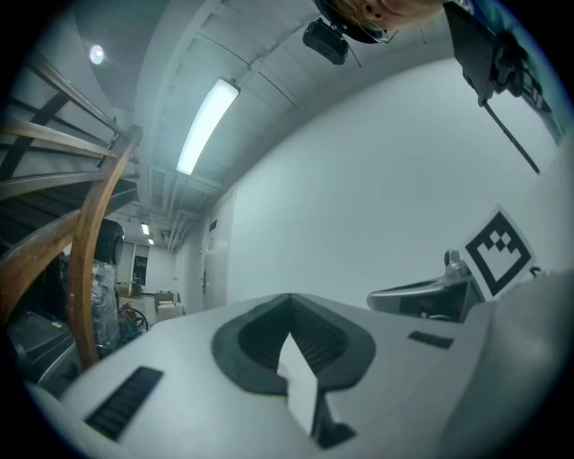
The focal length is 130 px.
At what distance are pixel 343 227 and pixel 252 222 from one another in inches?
27.50

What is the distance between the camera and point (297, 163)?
83.0 cm

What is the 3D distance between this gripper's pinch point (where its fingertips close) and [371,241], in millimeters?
477

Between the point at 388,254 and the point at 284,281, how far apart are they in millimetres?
516

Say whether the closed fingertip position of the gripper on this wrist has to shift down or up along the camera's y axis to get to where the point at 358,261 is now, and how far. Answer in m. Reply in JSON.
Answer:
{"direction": "down", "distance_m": 0.077}

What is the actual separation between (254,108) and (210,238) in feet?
5.228

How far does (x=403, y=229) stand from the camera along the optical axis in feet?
1.303

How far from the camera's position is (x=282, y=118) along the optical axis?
3.593ft

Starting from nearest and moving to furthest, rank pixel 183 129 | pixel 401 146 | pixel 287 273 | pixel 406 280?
pixel 406 280 < pixel 401 146 < pixel 287 273 < pixel 183 129

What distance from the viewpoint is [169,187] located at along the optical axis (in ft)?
5.071

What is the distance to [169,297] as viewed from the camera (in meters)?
2.756

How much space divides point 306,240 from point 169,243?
412.7cm

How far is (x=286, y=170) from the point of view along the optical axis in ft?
2.909

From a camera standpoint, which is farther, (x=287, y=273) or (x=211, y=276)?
(x=211, y=276)

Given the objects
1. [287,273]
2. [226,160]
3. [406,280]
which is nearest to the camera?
[406,280]

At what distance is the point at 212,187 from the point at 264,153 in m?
0.996

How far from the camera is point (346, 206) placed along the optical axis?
564 millimetres

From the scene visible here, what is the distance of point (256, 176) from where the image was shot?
114.5 centimetres

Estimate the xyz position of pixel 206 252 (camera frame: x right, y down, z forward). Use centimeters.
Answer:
(-110.3, 33.2, 167.7)

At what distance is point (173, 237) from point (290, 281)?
3755mm

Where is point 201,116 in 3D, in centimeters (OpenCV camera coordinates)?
(-64.4, -84.1, 73.5)

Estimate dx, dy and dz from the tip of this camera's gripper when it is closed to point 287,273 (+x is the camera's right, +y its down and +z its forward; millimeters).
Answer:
(-8, 193, 596)

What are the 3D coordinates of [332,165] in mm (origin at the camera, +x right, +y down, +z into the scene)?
(234, -329, 651)

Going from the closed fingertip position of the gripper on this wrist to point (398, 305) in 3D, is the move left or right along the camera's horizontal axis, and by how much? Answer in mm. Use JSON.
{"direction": "right", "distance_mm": 112}

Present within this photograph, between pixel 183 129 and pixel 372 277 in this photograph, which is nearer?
pixel 372 277

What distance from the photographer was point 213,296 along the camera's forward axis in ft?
4.331

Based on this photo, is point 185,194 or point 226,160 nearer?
point 226,160
